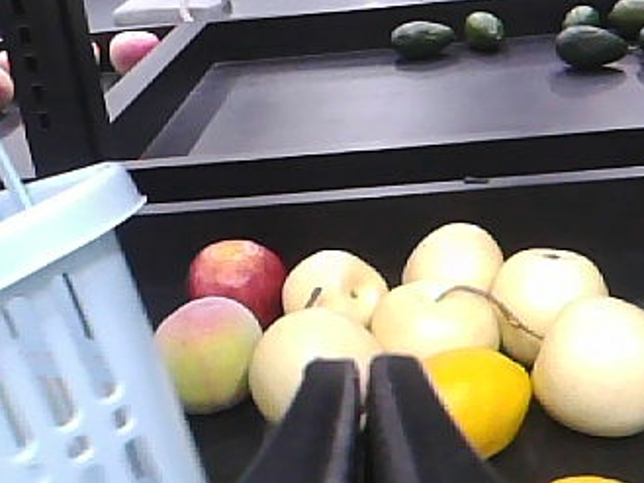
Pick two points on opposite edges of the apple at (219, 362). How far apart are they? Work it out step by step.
Real size: about 7.6 cm
Opposite edges: (192, 299), (237, 401)
Apparent size = sqrt((237 - 192)^2 + (401 - 299)^2) = 111 px
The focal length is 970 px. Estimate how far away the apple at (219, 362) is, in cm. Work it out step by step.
Distance = focal length * real size / apparent size = 970 * 7.6 / 111 = 66.4 cm
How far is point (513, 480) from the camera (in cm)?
55.0
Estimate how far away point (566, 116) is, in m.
1.155
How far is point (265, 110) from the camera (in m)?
1.312
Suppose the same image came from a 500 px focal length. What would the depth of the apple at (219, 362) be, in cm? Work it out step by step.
Distance = focal length * real size / apparent size = 500 * 7.6 / 111 = 34.2 cm
